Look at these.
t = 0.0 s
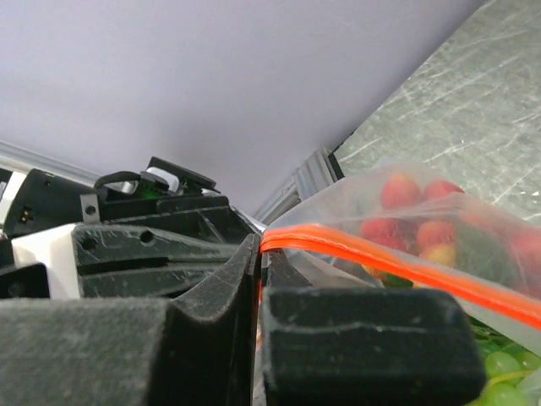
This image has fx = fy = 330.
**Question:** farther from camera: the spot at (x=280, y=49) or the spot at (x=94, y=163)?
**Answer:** Of the two, the spot at (x=280, y=49) and the spot at (x=94, y=163), the farther is the spot at (x=94, y=163).

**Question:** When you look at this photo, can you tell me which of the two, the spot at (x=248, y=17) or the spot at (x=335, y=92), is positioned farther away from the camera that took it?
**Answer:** Between the spot at (x=335, y=92) and the spot at (x=248, y=17), the one that lies farther from the camera is the spot at (x=335, y=92).

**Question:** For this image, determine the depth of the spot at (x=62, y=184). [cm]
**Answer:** The spot at (x=62, y=184) is at a depth of 26.4 cm.

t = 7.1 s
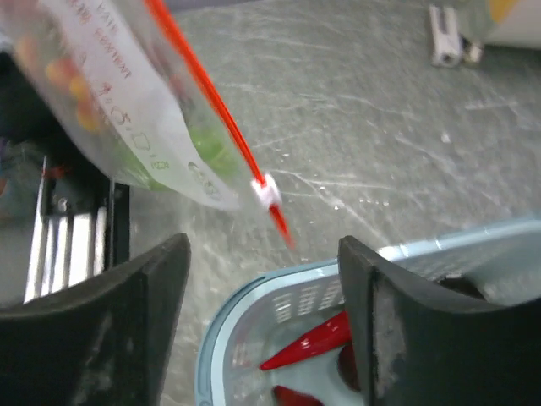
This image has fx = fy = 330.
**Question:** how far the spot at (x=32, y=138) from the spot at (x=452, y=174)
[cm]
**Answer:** The straight-line distance between the spot at (x=32, y=138) and the spot at (x=452, y=174) is 49.6 cm.

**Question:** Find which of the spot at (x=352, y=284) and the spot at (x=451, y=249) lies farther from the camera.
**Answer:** Of the spot at (x=352, y=284) and the spot at (x=451, y=249), the camera is farther from the spot at (x=451, y=249).

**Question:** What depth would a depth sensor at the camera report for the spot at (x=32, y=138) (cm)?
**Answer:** From the lens, the spot at (x=32, y=138) is about 34.5 cm away.

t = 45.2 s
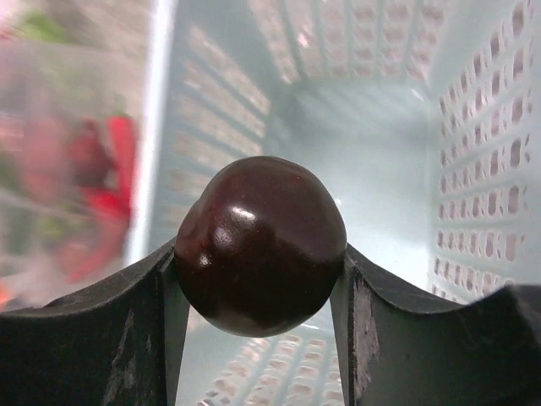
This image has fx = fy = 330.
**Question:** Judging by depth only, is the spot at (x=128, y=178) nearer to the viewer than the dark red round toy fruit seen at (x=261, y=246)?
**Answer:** No

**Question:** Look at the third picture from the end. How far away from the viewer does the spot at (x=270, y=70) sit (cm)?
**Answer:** The distance from the camera to the spot at (x=270, y=70) is 58.0 cm.

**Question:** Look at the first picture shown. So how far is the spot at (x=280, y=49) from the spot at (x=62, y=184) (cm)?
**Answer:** Measured point to point, the spot at (x=280, y=49) and the spot at (x=62, y=184) are 41.9 cm apart.

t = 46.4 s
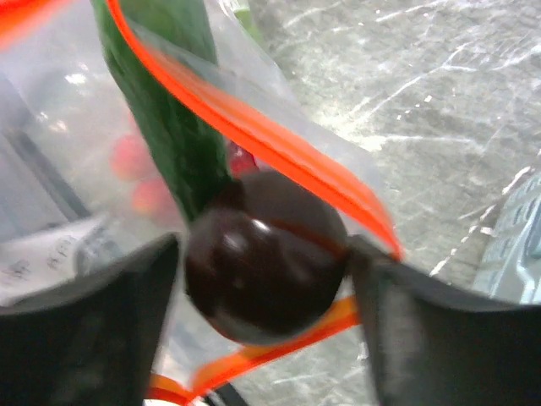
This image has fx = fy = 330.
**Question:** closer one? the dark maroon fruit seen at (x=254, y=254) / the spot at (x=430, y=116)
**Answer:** Depth-wise, of the dark maroon fruit seen at (x=254, y=254) and the spot at (x=430, y=116), the nearer is the dark maroon fruit seen at (x=254, y=254).

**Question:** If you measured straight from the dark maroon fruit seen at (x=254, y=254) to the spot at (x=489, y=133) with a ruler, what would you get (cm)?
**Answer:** A straight line from the dark maroon fruit seen at (x=254, y=254) to the spot at (x=489, y=133) would be 26.5 cm long.

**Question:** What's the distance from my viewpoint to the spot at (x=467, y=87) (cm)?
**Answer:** The depth of the spot at (x=467, y=87) is 29.8 cm.

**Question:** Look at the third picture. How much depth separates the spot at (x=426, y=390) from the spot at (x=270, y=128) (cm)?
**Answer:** Compared with the spot at (x=426, y=390), the spot at (x=270, y=128) is farther from the lens by 26.5 cm.

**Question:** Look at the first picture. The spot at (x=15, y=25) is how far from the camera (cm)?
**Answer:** The distance from the camera to the spot at (x=15, y=25) is 46.9 cm.

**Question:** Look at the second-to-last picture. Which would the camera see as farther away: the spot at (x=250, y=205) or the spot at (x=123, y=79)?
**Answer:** As for the spot at (x=250, y=205) and the spot at (x=123, y=79), the farther away is the spot at (x=123, y=79).

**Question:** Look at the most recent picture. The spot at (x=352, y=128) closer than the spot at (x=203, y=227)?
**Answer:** No

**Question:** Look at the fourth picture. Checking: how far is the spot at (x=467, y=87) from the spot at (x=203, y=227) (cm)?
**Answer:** A string stretched from the spot at (x=467, y=87) to the spot at (x=203, y=227) would measure 28.5 cm.

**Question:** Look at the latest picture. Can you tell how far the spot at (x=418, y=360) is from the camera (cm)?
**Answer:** The distance between the lens and the spot at (x=418, y=360) is 7.4 cm.

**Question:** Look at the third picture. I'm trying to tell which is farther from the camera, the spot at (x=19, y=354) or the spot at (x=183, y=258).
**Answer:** Between the spot at (x=19, y=354) and the spot at (x=183, y=258), the one lying at greater depth is the spot at (x=183, y=258).

